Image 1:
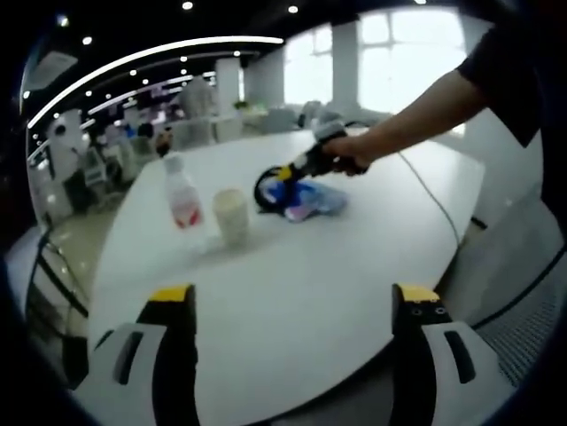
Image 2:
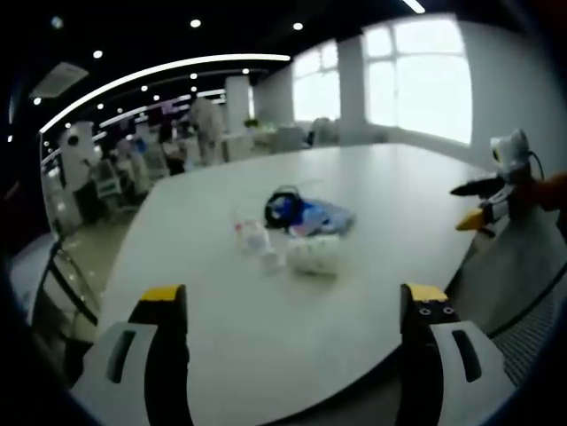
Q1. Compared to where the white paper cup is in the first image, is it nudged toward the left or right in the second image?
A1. right

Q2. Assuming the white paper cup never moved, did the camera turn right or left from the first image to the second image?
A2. left

